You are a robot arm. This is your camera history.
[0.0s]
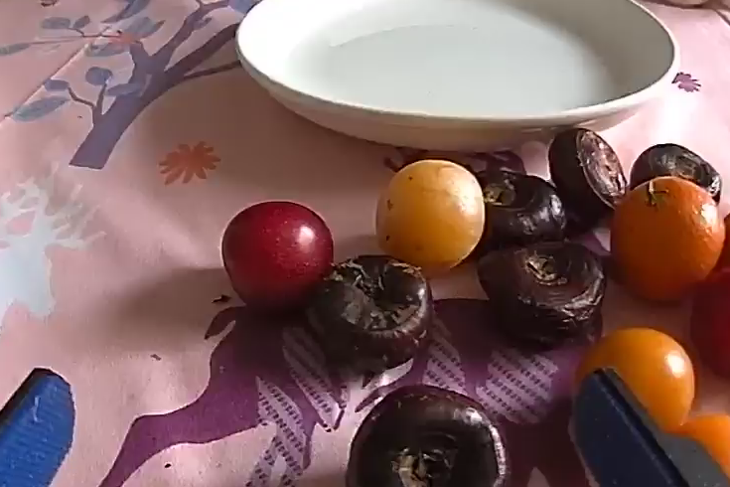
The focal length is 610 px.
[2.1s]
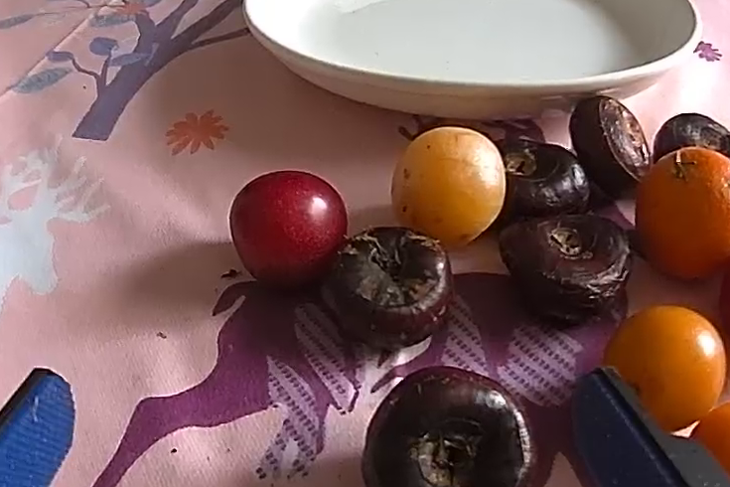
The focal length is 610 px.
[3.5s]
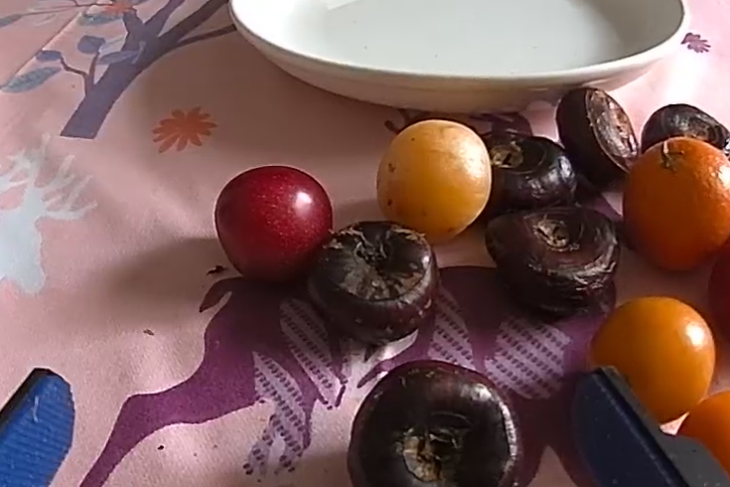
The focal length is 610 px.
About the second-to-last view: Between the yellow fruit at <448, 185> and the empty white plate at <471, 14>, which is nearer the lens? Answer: The yellow fruit
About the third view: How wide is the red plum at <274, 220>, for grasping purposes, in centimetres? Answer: About 3.9 cm
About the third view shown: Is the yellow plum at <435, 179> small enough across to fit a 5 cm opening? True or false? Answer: True
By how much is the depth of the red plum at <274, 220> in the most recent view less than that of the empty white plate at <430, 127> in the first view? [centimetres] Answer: 5.2 cm
